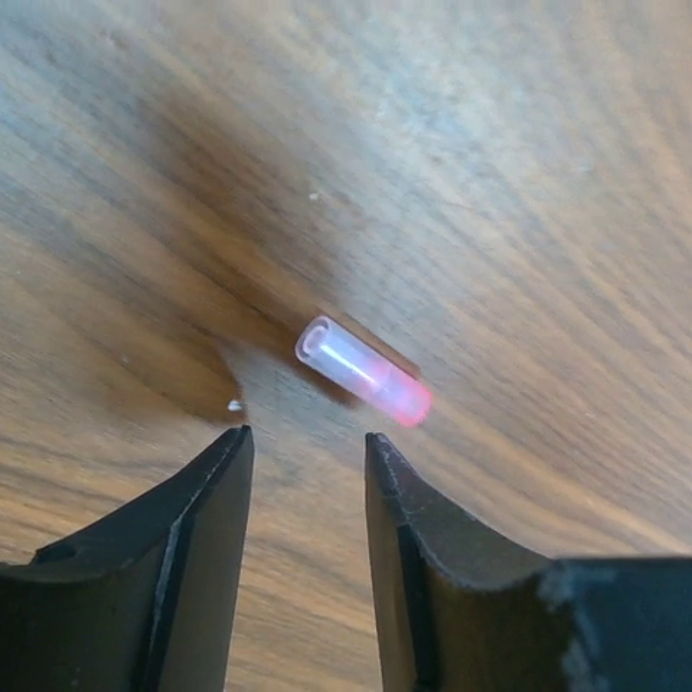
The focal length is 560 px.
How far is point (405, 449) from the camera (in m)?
0.17
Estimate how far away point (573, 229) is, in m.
0.14
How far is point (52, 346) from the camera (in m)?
0.14
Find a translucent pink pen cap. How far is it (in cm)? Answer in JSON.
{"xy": [361, 372], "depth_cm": 14.8}
